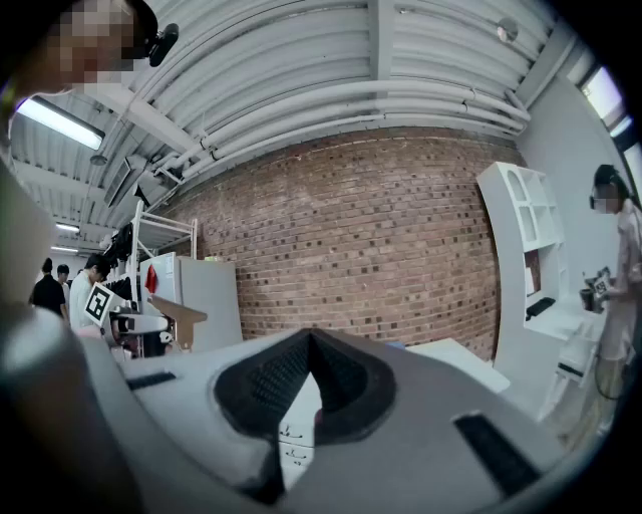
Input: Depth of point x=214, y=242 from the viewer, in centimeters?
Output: Around 129.3 centimeters.
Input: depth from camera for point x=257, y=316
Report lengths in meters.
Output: Close to 1.143 meters.
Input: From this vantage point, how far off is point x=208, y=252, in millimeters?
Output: I'd estimate 1305 millimeters.
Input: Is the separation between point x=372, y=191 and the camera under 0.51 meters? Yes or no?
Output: no
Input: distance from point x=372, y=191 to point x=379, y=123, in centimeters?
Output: About 69.5 centimeters, straight-line.
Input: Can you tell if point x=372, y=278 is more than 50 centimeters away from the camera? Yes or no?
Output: yes
